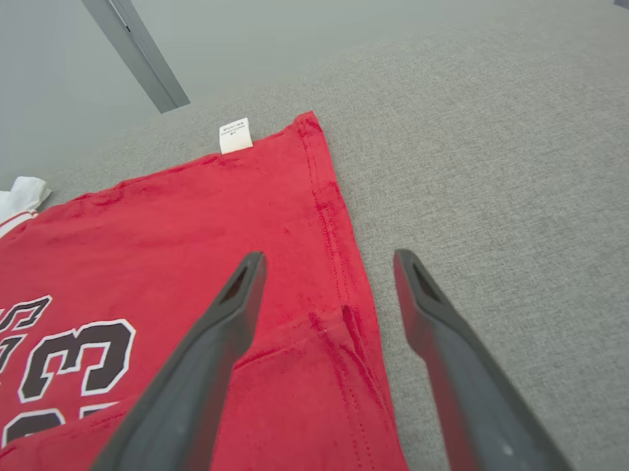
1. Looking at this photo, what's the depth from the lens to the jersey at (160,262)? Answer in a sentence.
Along the camera's viewing axis, the jersey at (160,262) is 22.0 centimetres out.
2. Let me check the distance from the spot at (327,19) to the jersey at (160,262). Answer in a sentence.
The distance of the spot at (327,19) from the jersey at (160,262) is about 58.3 centimetres.
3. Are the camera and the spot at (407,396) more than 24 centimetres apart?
no
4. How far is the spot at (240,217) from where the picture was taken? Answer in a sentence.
By my estimate, the spot at (240,217) is 22.6 centimetres from the camera.
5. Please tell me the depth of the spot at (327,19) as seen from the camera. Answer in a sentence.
The depth of the spot at (327,19) is 59.9 centimetres.
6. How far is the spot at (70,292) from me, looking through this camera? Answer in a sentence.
The spot at (70,292) appears at a camera distance of 22.6 centimetres.
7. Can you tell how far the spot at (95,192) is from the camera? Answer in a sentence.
The spot at (95,192) has a depth from the camera of 30.1 centimetres.
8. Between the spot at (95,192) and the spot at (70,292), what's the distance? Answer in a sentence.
The direct distance between the spot at (95,192) and the spot at (70,292) works out to 11.4 centimetres.
